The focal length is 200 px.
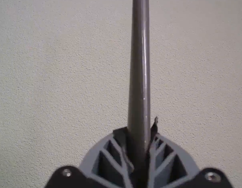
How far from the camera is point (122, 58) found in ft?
1.65

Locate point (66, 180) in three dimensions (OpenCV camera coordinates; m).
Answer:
(-0.022, 0.034, 0.078)

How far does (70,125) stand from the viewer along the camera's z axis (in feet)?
1.37

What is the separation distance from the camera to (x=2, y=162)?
0.37 m

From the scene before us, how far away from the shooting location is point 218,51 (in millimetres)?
552

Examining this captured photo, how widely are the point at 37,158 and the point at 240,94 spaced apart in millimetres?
517

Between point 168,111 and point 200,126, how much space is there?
8.4cm

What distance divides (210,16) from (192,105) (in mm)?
356

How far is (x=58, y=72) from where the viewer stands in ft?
1.53

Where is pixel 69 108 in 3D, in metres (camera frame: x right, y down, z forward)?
(-0.113, 0.032, 0.432)

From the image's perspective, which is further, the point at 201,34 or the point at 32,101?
the point at 201,34

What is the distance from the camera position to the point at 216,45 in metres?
0.56

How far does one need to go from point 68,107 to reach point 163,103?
0.713 feet

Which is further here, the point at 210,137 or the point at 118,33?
the point at 118,33

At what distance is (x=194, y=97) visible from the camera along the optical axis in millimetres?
476

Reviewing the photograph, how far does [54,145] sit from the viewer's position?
0.40 m
